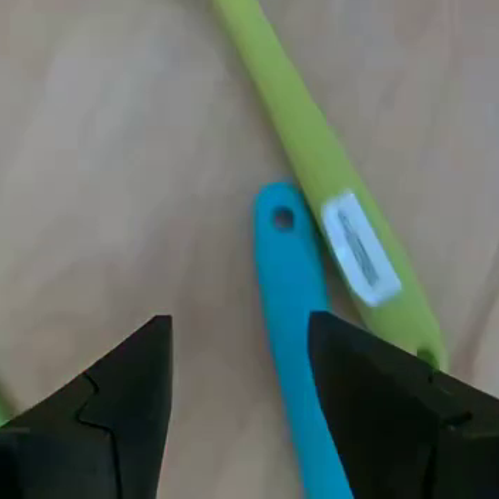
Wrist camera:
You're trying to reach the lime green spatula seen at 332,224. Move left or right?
Right.
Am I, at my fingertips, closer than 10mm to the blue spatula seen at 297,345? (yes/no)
No
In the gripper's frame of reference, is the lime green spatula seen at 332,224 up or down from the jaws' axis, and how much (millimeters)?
I'd say 21mm up.
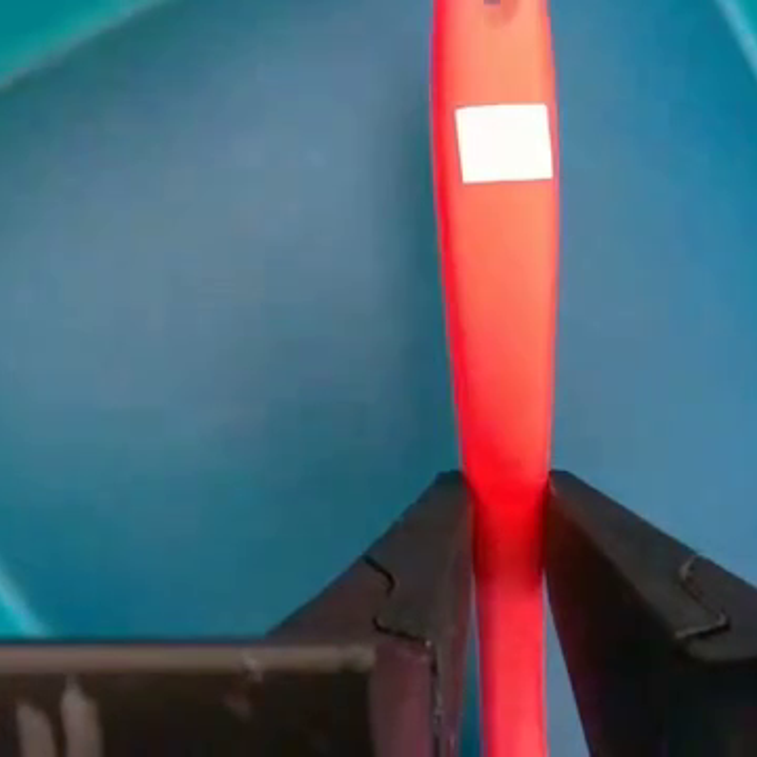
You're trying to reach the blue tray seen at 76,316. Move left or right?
Left.
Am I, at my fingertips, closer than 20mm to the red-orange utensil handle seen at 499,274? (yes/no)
No
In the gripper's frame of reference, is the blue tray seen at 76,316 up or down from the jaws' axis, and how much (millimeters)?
I'd say 26mm up.
